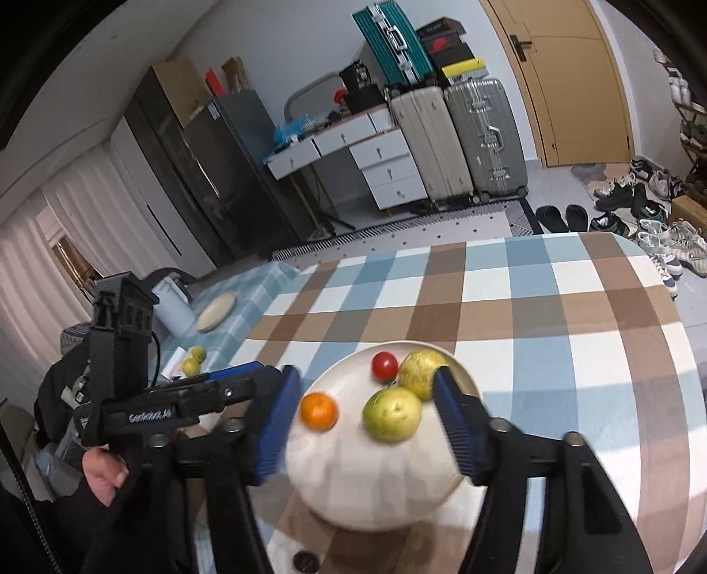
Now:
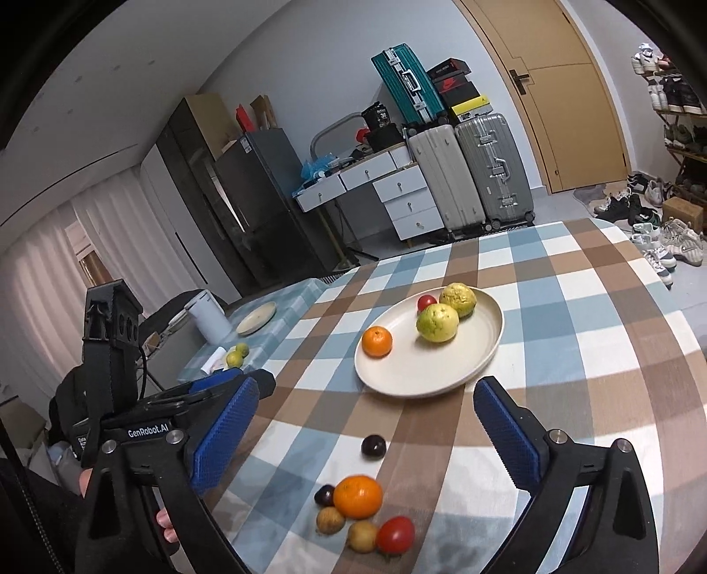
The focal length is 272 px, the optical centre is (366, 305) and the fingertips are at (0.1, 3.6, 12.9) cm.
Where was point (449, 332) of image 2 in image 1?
[405, 435]
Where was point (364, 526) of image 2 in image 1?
out of view
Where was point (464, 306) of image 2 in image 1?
[429, 391]
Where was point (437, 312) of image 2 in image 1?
[389, 412]
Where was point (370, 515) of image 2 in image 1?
out of view
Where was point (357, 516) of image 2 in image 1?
out of view
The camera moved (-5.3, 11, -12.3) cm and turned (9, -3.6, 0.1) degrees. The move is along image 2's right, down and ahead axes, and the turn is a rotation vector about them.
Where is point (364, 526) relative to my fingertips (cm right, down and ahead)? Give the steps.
Same point in image 1: out of view, so can't triangulate
Estimated depth ≈ 16.2 cm
Right of the camera ≈ -0.1 cm
Down from the camera ≈ 17.4 cm
Offset = (right, down, depth) − fingertips = (-0.1, 17.4, 16.2) − (0.1, 3.6, 12.9) = (-0.2, 13.8, 3.3) cm
Between the fingers? no
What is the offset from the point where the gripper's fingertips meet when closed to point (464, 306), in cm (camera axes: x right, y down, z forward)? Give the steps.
Same point in image 1: (429, 391)
Lens distortion: small
Without the rotation = (429, 391) rotated by (-9, 3.6, -0.1) degrees = (452, 443)
Disparity in y = 443 − 306 = 137 px
Pixels from centre = 443 − 305 = 138 px
Depth = (focal length × move down − pixels from centre × move ahead) ÷ disparity = (272 × 11 − 138 × (-12.3)) ÷ 137 = (2992 − (-1697.4)) ÷ 137 = 4689.4 ÷ 137 = 34.2 cm
Right of the camera ≈ 12.9 cm
Down from the camera ≈ 0.1 cm
Offset = (right, down, depth) − fingertips = (12.9, 0.1, 34.2) − (0.1, 3.6, 12.9) = (12.8, -3.5, 21.3) cm
Between the fingers? no
